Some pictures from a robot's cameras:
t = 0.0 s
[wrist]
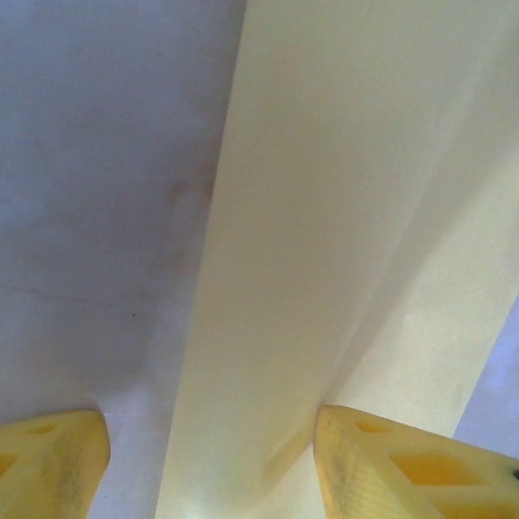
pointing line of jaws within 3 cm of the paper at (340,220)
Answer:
No.
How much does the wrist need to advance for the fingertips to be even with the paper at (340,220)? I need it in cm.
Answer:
1.3 cm ahead.
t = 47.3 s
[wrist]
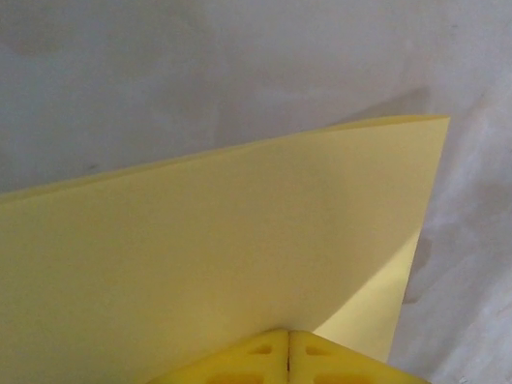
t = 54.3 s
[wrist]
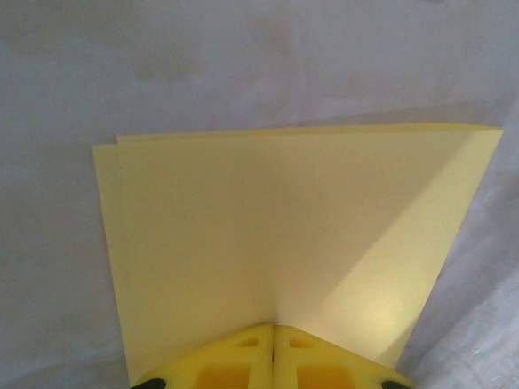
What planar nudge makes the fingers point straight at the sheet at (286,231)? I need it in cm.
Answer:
0.3 cm right and 3.4 cm up, then it's aligned.
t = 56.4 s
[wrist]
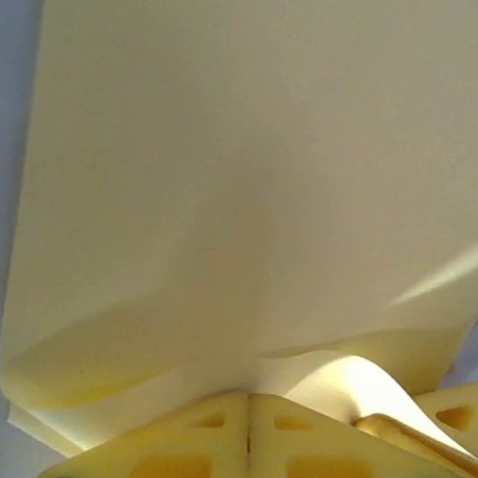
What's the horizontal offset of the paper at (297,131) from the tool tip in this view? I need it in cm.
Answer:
Looks like 0.6 cm right.
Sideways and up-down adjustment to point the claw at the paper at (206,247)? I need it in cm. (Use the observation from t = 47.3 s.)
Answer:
I'd say 1.5 cm left and 3.7 cm up.
